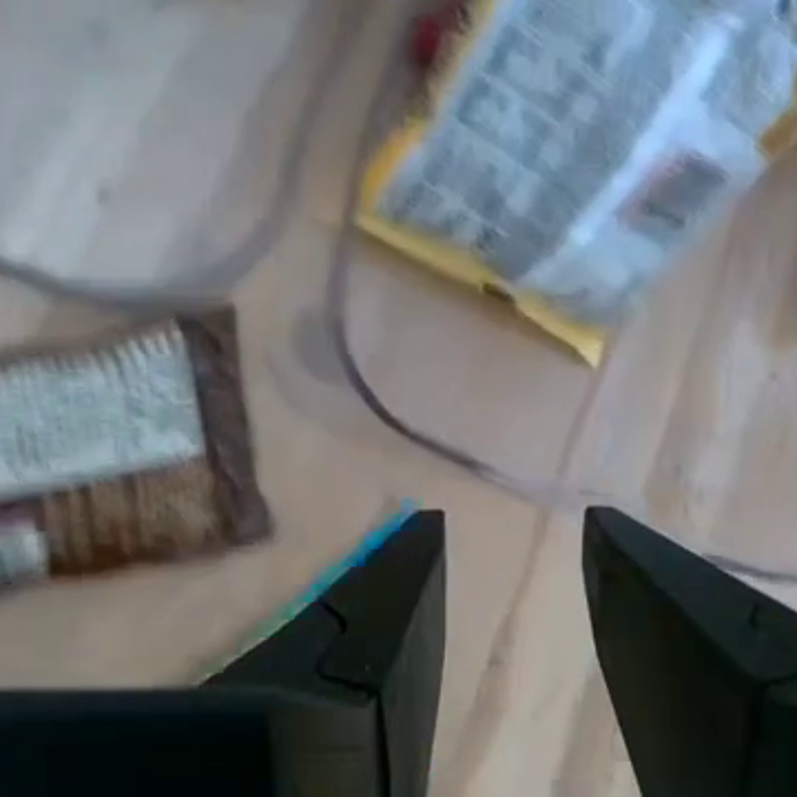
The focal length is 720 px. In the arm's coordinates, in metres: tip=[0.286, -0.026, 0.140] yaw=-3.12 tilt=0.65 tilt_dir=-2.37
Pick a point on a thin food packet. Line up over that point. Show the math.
Thin food packet: pixel (9, 468)
Where the gripper would land: (272, 495)
Gap right in the picture ≈ -0.071 m
Gap up in the picture ≈ 0.010 m
Picture right, in the arm's axes = (cos(yaw), sin(yaw)) = (cos(-3.12), sin(-3.12)) = (-1.000, -0.022)
Picture up, in the arm's axes = (-sin(yaw), cos(yaw)) = (0.022, -1.000)
Move = gap right × picture right + gap up × picture up = -0.071 × (-1.000, -0.022) + 0.010 × (0.022, -1.000) = (0.071, -0.008) m
Target = tip + move = (0.286, -0.026) + (0.071, -0.008) = (0.357, -0.034) m
Distance to move = √(0.071² + (-0.008)²) = 0.071 m
Already lined up (within 0.02 m)? 0.071 ≥ 0.02, so no
